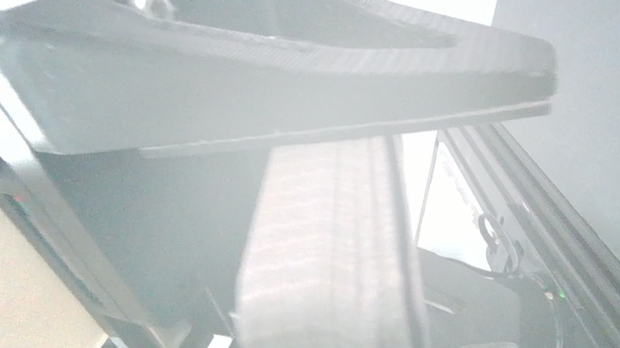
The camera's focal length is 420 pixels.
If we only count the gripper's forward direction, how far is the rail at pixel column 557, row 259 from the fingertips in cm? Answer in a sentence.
The along-axis distance from the fingertips to the rail at pixel column 557, row 259 works out to 17.8 centimetres.
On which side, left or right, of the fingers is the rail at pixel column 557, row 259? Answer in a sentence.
To grasp the rail at pixel column 557, row 259, the jaws have to slide right.
